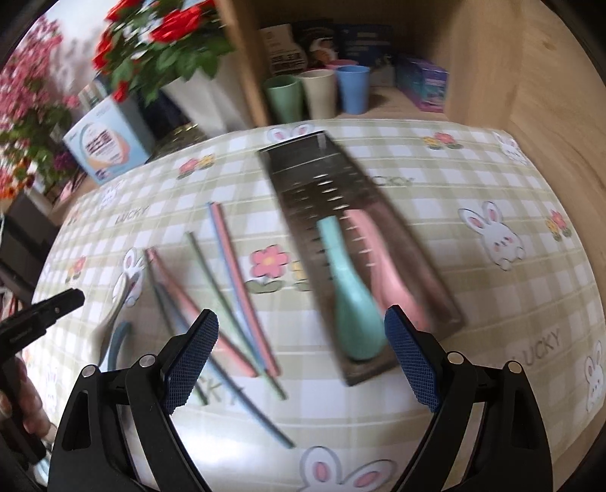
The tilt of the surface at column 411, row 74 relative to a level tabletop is 89°.
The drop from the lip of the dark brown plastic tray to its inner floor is 4 cm.
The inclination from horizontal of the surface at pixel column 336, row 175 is 2°.
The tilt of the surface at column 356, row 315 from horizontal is 13°.
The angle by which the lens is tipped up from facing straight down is 35°.
